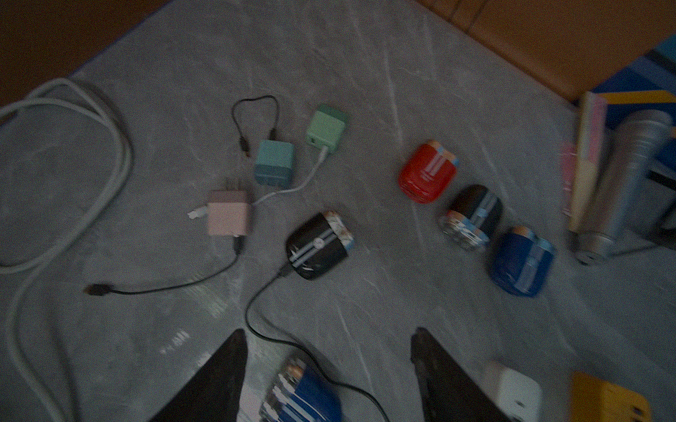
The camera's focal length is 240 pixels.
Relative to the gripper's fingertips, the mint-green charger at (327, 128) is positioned 7 mm left, 39 mm up and 235 mm forward.
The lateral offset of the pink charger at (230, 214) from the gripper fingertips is 107 mm left.
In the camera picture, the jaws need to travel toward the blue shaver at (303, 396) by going down.
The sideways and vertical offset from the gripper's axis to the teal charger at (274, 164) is 66 mm left and 7 mm up.
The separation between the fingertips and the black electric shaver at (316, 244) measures 150 mm.
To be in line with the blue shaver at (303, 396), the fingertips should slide 24 mm left.
